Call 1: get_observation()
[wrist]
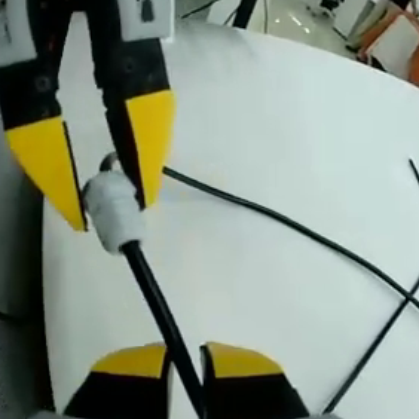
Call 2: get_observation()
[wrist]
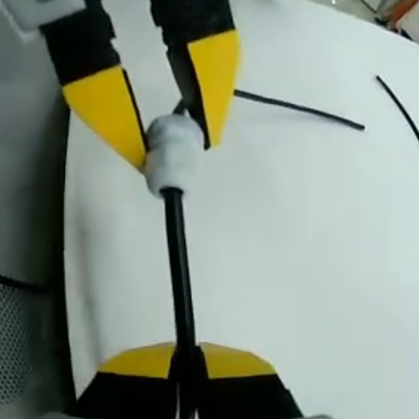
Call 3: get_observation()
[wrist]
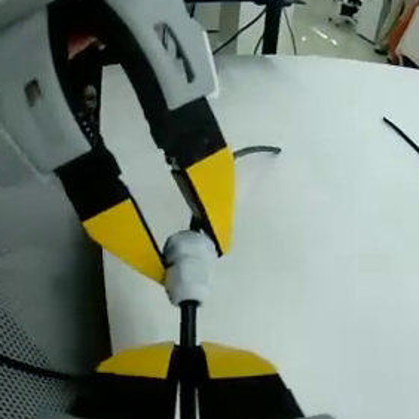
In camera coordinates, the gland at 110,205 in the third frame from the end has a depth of 4.7 in.
